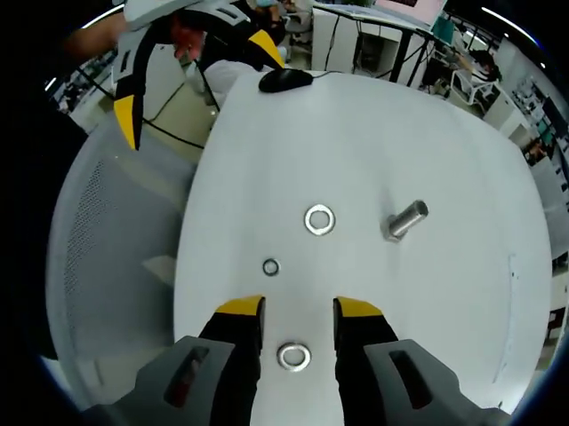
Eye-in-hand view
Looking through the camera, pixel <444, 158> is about 25 centimeters away.
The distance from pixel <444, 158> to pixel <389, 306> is 28 centimeters.
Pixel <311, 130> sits 26 centimeters from the camera.
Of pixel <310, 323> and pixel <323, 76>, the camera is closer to pixel <310, 323>.
